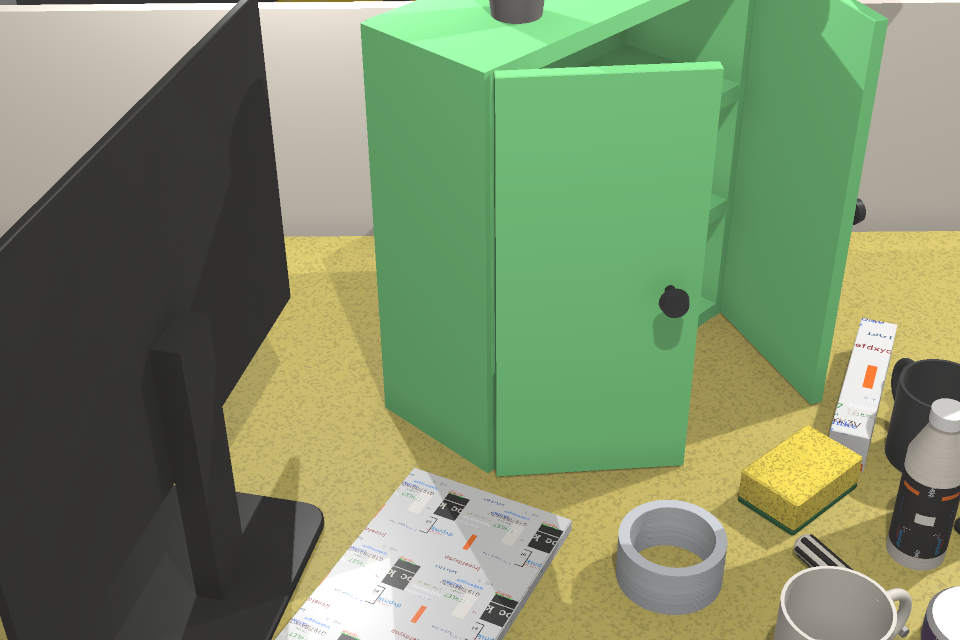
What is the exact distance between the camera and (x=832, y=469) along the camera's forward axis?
126.0 cm

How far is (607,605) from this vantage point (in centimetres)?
117.6

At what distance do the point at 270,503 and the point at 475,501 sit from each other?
0.197 metres

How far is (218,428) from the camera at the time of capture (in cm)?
111.2

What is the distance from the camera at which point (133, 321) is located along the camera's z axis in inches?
39.05

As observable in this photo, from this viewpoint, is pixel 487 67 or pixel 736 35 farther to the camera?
pixel 736 35

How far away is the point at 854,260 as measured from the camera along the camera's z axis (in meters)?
1.636

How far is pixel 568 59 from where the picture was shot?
1.396 metres

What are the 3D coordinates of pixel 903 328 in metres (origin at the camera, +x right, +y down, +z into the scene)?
(0.483, 0.010, 1.517)

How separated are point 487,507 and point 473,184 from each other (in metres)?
0.317

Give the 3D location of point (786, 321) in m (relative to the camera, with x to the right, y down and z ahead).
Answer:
(0.325, 0.002, 1.408)

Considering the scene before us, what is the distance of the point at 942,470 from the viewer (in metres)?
1.139

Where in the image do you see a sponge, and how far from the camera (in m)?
[799,479], 1.249 m

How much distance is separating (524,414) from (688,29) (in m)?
0.448

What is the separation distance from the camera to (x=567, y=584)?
47.11 inches

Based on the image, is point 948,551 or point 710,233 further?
point 710,233

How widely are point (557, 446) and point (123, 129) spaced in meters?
0.549

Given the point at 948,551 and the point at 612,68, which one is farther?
the point at 948,551
